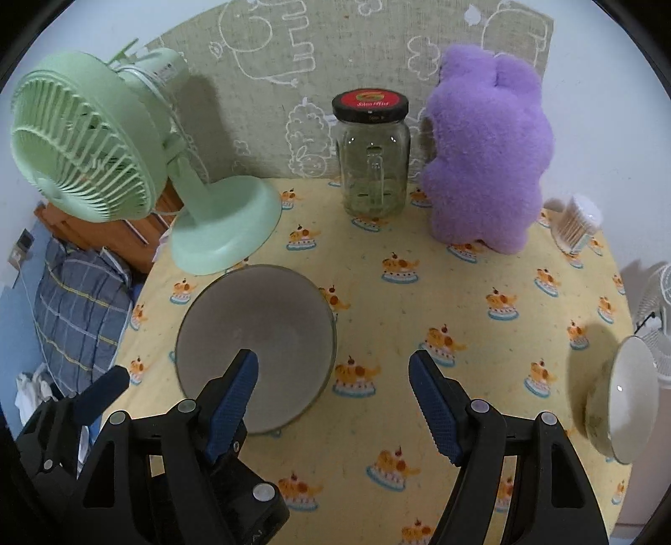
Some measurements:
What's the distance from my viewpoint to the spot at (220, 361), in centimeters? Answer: About 19.5 cm.
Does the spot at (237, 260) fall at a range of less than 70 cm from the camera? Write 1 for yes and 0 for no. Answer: 1
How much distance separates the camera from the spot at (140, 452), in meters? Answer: About 0.057 m.
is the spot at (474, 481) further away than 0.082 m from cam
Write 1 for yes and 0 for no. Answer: 0
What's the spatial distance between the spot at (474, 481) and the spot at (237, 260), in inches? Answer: About 11.8 in.
